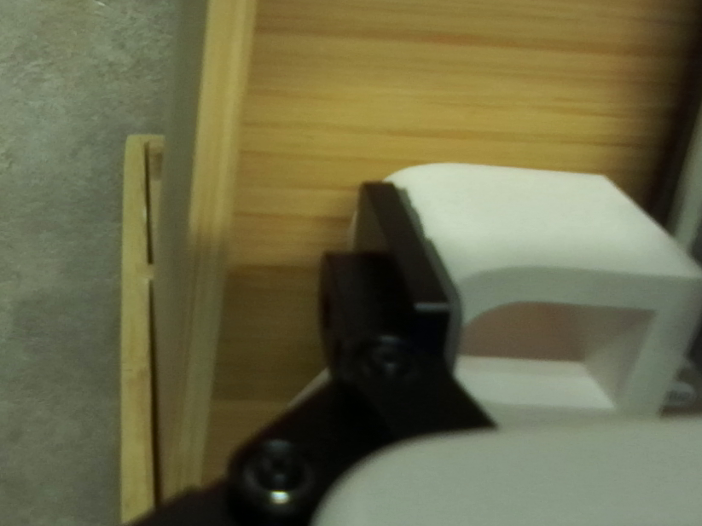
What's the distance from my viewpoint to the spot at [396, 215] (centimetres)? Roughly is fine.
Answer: roughly 14 cm
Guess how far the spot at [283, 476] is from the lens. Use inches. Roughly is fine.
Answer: roughly 4 in
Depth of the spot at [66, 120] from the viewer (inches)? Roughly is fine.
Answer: roughly 11 in
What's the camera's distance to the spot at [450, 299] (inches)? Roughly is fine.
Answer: roughly 5 in
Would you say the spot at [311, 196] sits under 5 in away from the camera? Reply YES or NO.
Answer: NO
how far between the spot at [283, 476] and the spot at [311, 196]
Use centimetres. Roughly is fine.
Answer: roughly 10 cm
